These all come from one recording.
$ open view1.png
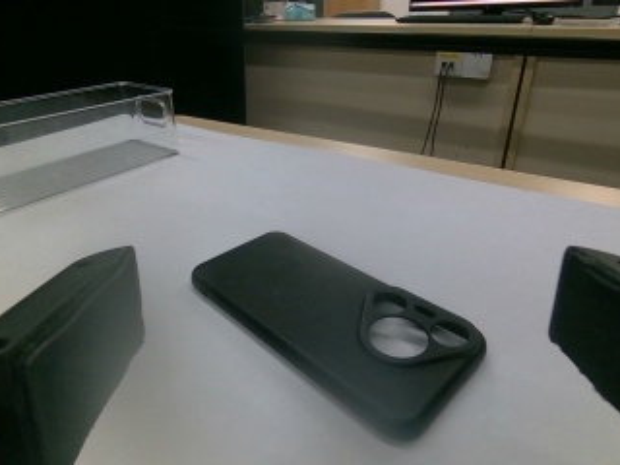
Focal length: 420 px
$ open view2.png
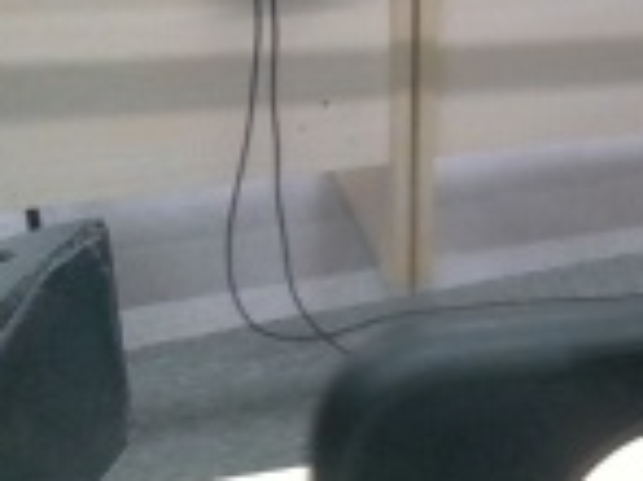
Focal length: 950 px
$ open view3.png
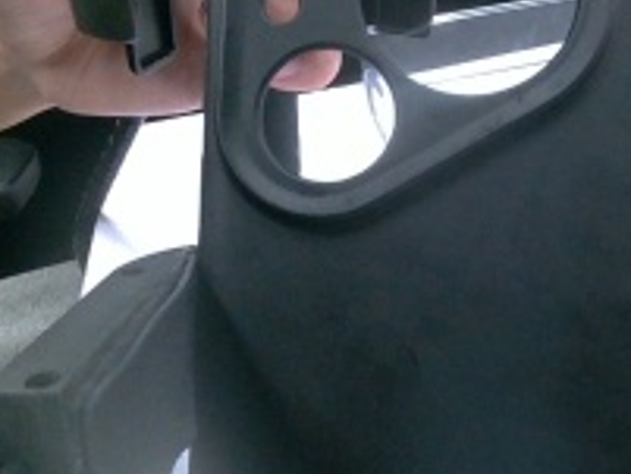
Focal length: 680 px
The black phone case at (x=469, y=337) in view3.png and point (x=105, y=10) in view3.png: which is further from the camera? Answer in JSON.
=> {"value": "point (x=105, y=10) in view3.png"}
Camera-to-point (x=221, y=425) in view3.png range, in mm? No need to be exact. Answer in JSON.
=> {"value_mm": 86}
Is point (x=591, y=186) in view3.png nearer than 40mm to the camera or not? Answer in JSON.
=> {"value": false}
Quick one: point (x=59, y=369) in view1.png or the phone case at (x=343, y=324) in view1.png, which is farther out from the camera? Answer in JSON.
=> {"value": "phone case at (x=343, y=324) in view1.png"}
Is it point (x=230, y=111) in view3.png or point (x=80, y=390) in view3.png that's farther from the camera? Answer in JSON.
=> {"value": "point (x=230, y=111) in view3.png"}
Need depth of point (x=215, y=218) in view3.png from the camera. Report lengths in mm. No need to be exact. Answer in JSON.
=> {"value_mm": 88}
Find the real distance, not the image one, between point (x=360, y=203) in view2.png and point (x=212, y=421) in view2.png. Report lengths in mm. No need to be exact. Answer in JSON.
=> {"value_mm": 460}
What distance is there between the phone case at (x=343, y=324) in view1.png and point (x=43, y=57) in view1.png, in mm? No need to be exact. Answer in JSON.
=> {"value_mm": 1025}
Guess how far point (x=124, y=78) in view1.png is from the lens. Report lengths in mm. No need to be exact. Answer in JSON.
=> {"value_mm": 1099}
